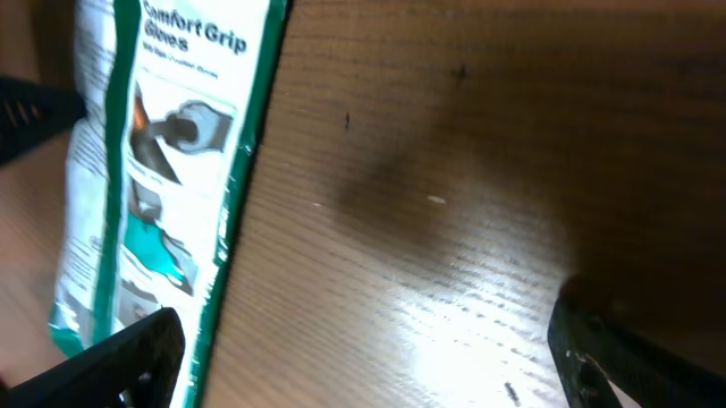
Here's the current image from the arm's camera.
Operator: If the end effector wanted to touch the white-green pouch located at <177, 56>, how should it shift along each of its own axes? Round it.
Robot: Move 0.08 m left, 0.06 m up and 0.10 m forward.
